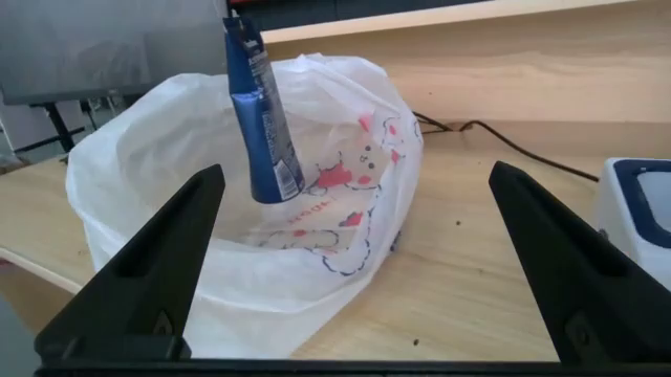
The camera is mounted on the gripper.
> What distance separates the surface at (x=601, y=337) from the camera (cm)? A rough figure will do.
about 7 centimeters
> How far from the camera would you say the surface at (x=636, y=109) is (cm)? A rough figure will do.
about 46 centimeters
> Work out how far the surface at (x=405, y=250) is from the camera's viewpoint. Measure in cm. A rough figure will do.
about 30 centimeters
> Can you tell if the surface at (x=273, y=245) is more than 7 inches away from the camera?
yes
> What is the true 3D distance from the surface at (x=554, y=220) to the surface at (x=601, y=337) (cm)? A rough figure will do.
about 3 centimeters
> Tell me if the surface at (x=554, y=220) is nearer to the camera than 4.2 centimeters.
no
